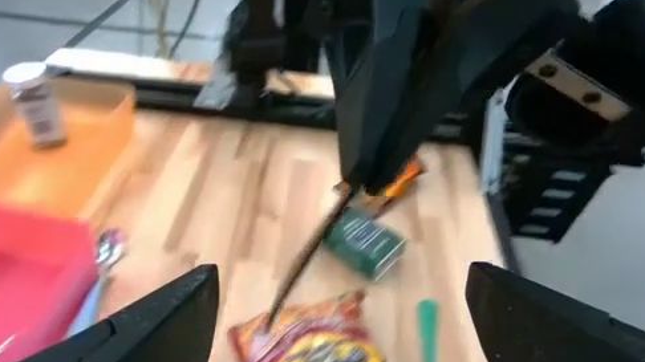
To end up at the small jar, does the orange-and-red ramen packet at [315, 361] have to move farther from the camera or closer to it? farther
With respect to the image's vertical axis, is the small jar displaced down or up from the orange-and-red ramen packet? up
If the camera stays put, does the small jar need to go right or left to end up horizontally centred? right
